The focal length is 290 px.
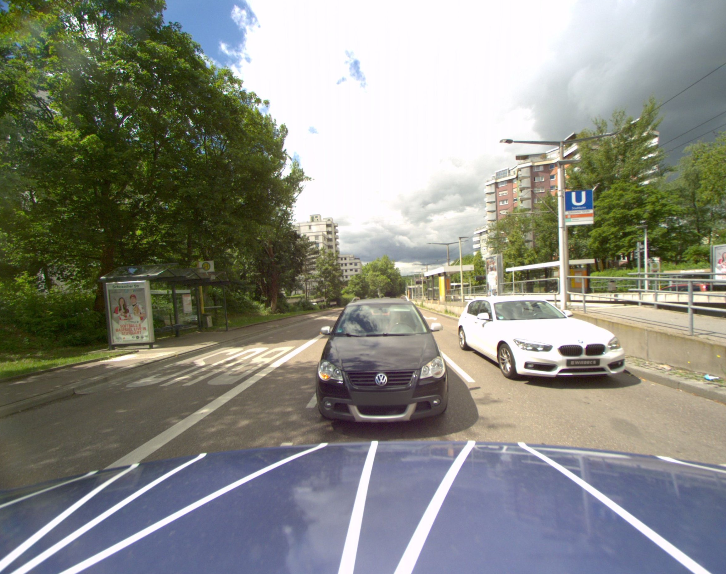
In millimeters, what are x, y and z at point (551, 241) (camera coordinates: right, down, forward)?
(31941, -7560, 47336)

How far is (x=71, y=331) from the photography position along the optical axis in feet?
39.5

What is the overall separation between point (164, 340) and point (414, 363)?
542 inches

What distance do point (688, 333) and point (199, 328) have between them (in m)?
18.9

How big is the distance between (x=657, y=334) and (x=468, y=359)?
355 centimetres

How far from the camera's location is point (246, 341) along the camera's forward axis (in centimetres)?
1167

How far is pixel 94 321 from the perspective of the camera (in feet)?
38.4

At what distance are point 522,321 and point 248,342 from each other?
992 cm

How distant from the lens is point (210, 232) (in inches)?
516

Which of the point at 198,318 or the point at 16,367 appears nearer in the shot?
the point at 16,367

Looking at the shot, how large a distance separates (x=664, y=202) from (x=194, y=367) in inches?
1915

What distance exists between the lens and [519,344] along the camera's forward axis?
4652 millimetres

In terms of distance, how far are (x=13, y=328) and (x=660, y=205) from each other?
5621cm

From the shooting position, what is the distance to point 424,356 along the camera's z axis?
3502mm

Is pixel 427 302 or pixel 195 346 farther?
pixel 427 302

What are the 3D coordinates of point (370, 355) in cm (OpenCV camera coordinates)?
(10, 85, 355)

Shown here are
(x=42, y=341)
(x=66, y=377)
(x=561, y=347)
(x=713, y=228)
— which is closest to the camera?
(x=561, y=347)

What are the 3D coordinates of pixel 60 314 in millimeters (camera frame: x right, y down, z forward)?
(-12451, 1187, 12372)

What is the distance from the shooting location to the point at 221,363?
791 centimetres

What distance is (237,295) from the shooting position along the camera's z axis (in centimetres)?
2818

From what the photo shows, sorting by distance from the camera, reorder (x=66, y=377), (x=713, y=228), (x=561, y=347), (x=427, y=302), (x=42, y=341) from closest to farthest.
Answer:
(x=561, y=347) < (x=66, y=377) < (x=42, y=341) < (x=427, y=302) < (x=713, y=228)

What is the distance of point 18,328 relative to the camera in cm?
1130

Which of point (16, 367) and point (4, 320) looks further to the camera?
point (4, 320)
